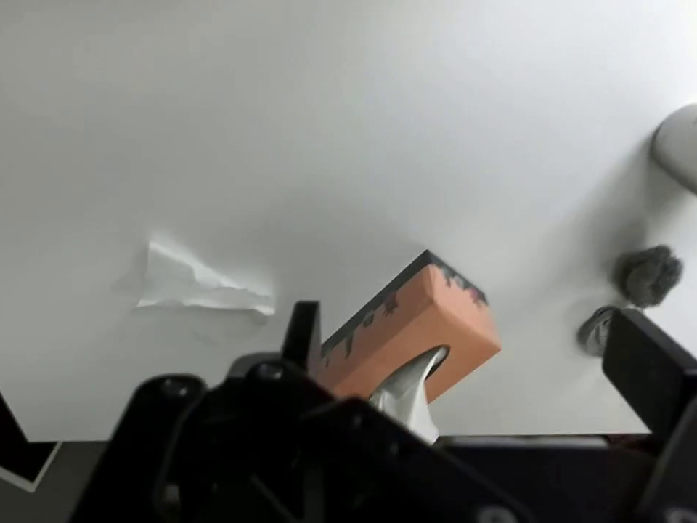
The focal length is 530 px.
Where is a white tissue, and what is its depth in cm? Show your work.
Location: (184, 284)
Edges: (145, 273), (274, 298)
Size in pixels = sqrt((274 - 145)**2 + (298 - 273)**2) = 131 px
Real size ~ 18.1 cm
Depth = focal length * real size / size in pixels = 530 * 18.1 / 131 = 73.2 cm
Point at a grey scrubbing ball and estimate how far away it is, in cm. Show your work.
Location: (648, 273)
Edges: (642, 250), (657, 304)
Size in pixels = sqrt((657 - 642)**2 + (304 - 250)**2) = 56 px
Real size ~ 7.4 cm
Depth = focal length * real size / size in pixels = 530 * 7.4 / 56 = 70.0 cm
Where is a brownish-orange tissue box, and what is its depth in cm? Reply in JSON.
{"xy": [425, 313], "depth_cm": 63.1}
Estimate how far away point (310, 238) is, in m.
0.725
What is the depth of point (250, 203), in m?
0.696
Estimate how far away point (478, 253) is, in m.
0.742
